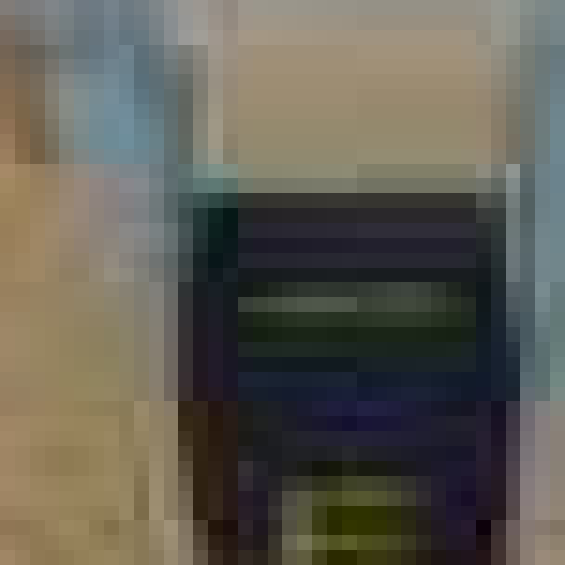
**Question:** What is the distance between the point at (423, 260) and the point at (379, 245), measured point to point in millimeters? A rough figure will do. Reply in plain English.
**Answer:** Going straight from the point at (423, 260) to the point at (379, 245) covers 6 millimetres.

**Question:** Give the 3D distance separating the point at (260, 81) and the point at (438, 141). I need it in millimeters. A rough figure will do. Reply in plain English.
**Answer:** The point at (260, 81) and the point at (438, 141) are 48 millimetres apart.

**Question:** Using depth, how far is the point at (96, 304) from the point at (126, 527) in millimeters? A rough figure will do. Reply in plain English.
**Answer:** As the crow flies, the point at (96, 304) to the point at (126, 527) is 58 millimetres.

**Question:** Need to know the nearer one: the point at (438, 141) or the point at (126, 527). Reply in plain English.
**Answer:** Comparing how far the point at (438, 141) and the point at (126, 527) are from the camera, the nearer is the point at (126, 527).

**Question:** How far from the camera would you say the point at (379, 245) is in millimeters? A rough figure will do. Reply in plain English.
**Answer:** The distance between the camera and the point at (379, 245) comes out to 180 millimetres.

**Question:** How far into the scene is the point at (423, 260), counting from the camera in millimeters? A rough figure will do. Reply in plain English.
**Answer:** The point at (423, 260) is at a depth of 178 millimetres.

